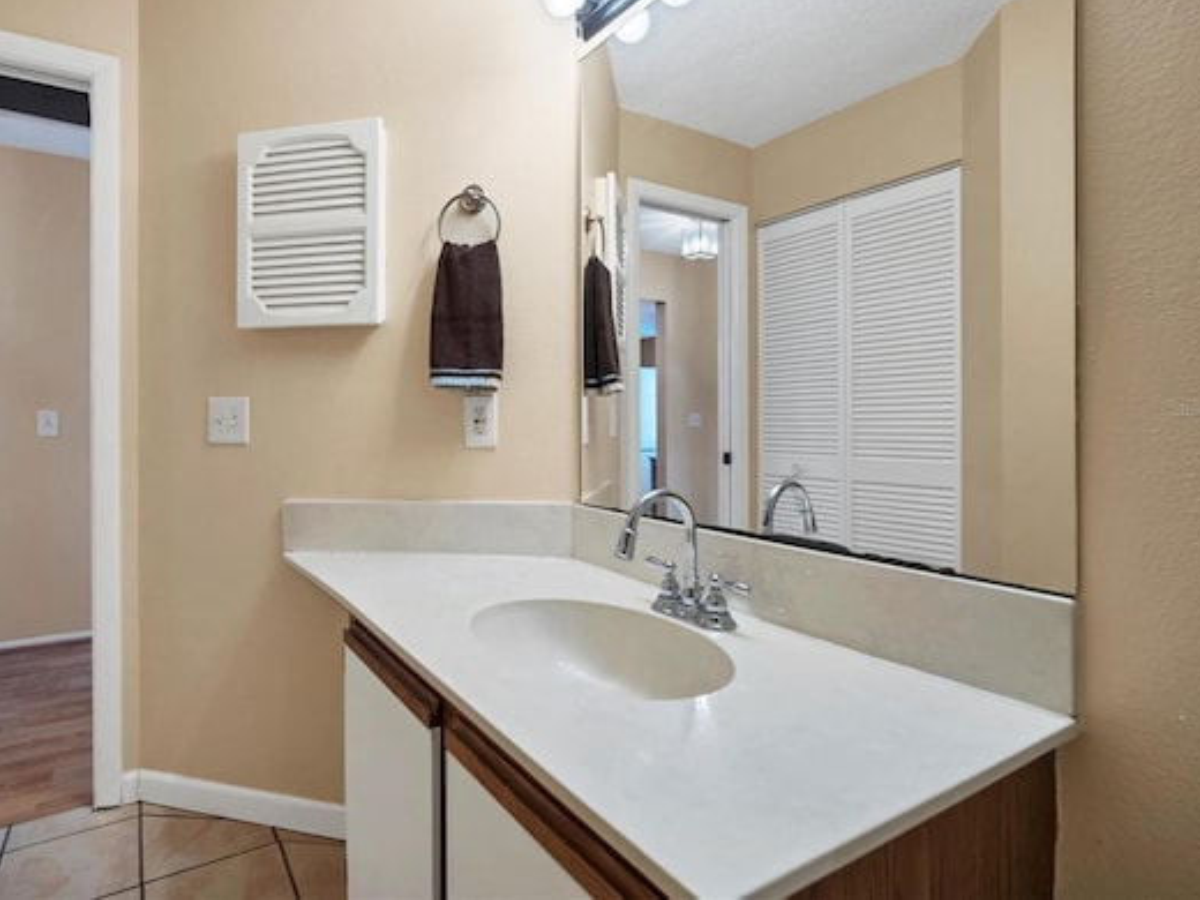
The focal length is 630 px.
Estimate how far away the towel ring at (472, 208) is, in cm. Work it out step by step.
Edge pixels: (436, 220), (501, 220)
Physical size: about 15.7 cm
Apparent size = 501 - 436 = 65 px
Distance = focal length * physical size / apparent size = 630 * 15.7 / 65 = 152.2 cm
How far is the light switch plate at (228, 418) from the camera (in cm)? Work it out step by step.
Edge pixels: (228, 396), (228, 445)
Physical size: about 13.0 cm
Apparent size = 445 - 396 = 49 px
Distance = focal length * physical size / apparent size = 630 * 13.0 / 49 = 167.1 cm
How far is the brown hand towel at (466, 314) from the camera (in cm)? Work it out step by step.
Edge pixels: (467, 243), (466, 390)
Physical size: about 33.4 cm
Apparent size = sqrt((467 - 466)^2 + (390 - 243)^2) = 147 px
Distance = focal length * physical size / apparent size = 630 * 33.4 / 147 = 143.1 cm
